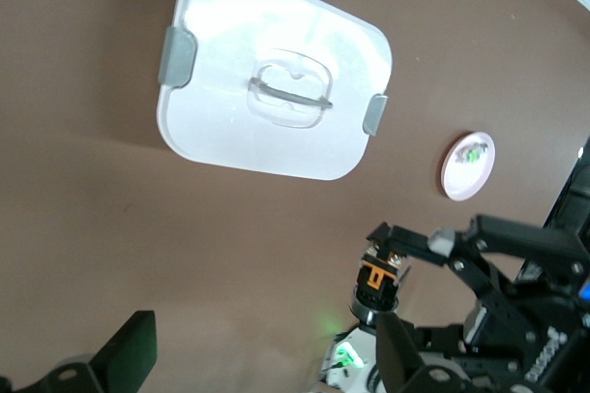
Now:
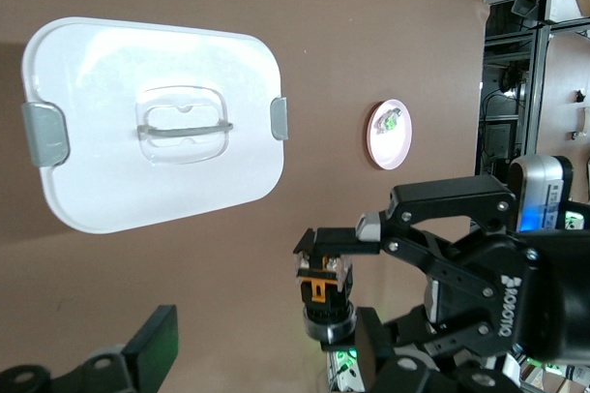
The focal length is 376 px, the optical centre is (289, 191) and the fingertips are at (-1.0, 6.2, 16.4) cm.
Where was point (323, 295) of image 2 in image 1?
[378, 283]
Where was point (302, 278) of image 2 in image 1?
[365, 262]
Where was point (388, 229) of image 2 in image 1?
[458, 249]
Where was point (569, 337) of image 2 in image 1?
out of view
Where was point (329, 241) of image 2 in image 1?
[401, 240]
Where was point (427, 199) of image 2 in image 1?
[506, 236]
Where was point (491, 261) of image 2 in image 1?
[545, 312]
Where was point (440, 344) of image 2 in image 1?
[466, 362]
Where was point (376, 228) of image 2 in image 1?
[448, 245]
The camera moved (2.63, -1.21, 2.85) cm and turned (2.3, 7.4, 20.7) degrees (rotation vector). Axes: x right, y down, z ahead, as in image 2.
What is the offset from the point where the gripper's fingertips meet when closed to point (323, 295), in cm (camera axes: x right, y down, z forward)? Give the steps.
Same point in image 1: (378, 283)
Lens distortion: small
With the camera's turn undone = (378, 283) rotated by (-2.3, -7.4, -20.7) degrees = (358, 268)
Parallax in x = 358 - 323 = 35 px
Pixels from centre = 358 - 289 = 69 px
Depth = (focal length · move right - pixels from centre · move ahead) / parallax = (376 · 2.63 - 69 · 2.85) / 35 = (988.88 - 196.65) / 35 = 792.23 / 35 = 22.6 cm
Right of the camera = (x - centre x) · depth / focal length = (323 - 289) · 22.6 / 376 = 2.0 cm
Down from the camera = (y - centre y) · depth / focal length = (295 - 191) · 22.6 / 376 = 6.3 cm
Offset = (right, down, depth) - fingertips = (2.0, 6.3, 22.6) - (-1.0, 6.2, 16.4) = (3.0, 0.1, 6.2) cm
Between the fingers? no
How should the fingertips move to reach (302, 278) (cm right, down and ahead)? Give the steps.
Same point in image 1: (365, 262)
Lens distortion: small
With the camera's turn undone = (365, 262) rotated by (-2.3, -7.4, -20.7) degrees = (339, 253)
Parallax in x = 339 - 302 = 37 px
Pixels from centre = 339 - 289 = 50 px
Depth = (focal length · move right - pixels from centre · move ahead) / parallax = (376 · 2.63 - 50 · 2.85) / 37 = (988.88 - 142.5) / 37 = 846.38 / 37 = 22.9 cm
Right of the camera = (x - centre x) · depth / focal length = (302 - 289) · 22.9 / 376 = 0.8 cm
Down from the camera = (y - centre y) · depth / focal length = (278 - 191) · 22.9 / 376 = 5.3 cm
Offset = (right, down, depth) - fingertips = (0.8, 5.3, 22.9) - (-1.0, 6.2, 16.4) = (1.8, -0.9, 6.5) cm
Between the fingers? no
